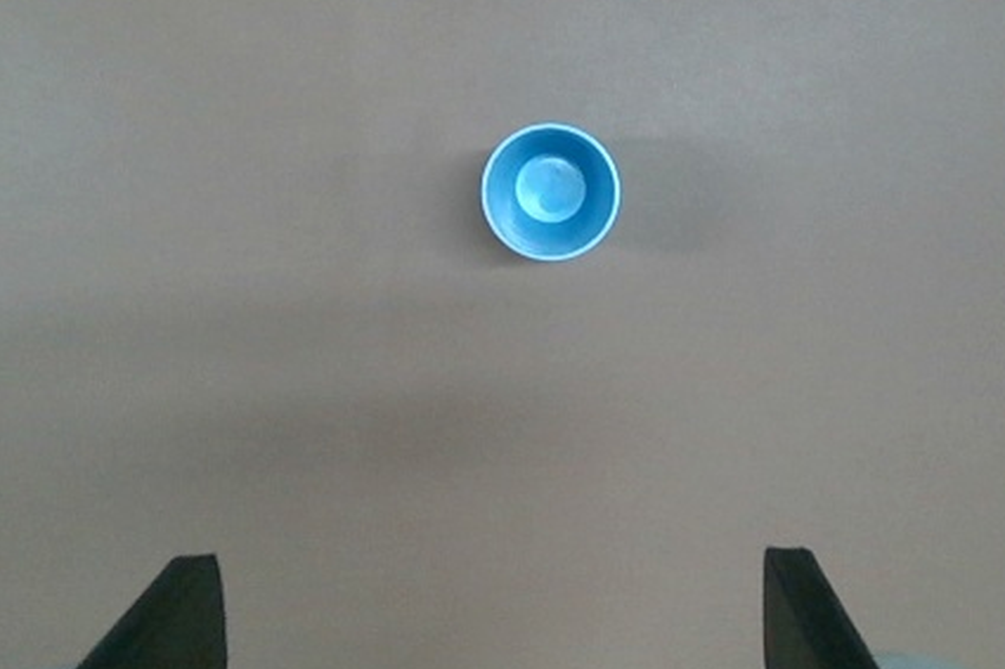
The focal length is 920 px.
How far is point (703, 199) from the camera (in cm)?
62.5
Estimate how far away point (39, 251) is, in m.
0.633
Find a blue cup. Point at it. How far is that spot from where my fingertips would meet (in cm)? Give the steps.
Where the fingertips would meet: at (494, 566), depth ≈ 16.4 cm
Blue cup: at (552, 187), depth ≈ 61.7 cm
Forward = object depth − fingertip depth = 61.7 − 16.4 = 45.3 cm
Right of the fingertips ≈ 0.9 cm
Down from the fingertips ≈ -9.0 cm
Total distance = √(forward² + right² + down²) = √(45.3² + 0.9² + (-9.0)²) = 46.2 cm
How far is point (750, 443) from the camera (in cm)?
63.8
